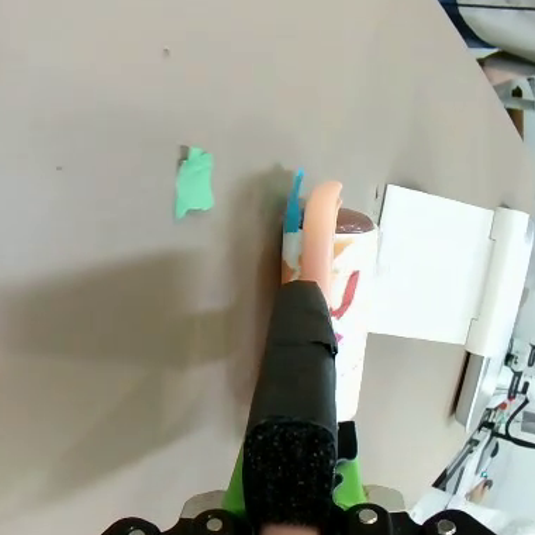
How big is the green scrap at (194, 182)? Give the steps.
Physical span ~ 2.5 cm
Endpoints: (194, 147), (194, 211)
Span in the image = 211 - 147 = 64 px
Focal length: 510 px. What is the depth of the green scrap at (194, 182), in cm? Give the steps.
Distance = focal length * physical span / span in the image = 510 * 2.5 / 64 = 19.9 cm
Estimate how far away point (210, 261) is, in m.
0.21
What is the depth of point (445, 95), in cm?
39.5
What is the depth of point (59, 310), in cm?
15.6
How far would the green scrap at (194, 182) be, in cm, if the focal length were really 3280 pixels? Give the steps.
Distance = focal length * physical span / span in the image = 3280 * 2.5 / 64 = 128.1 cm
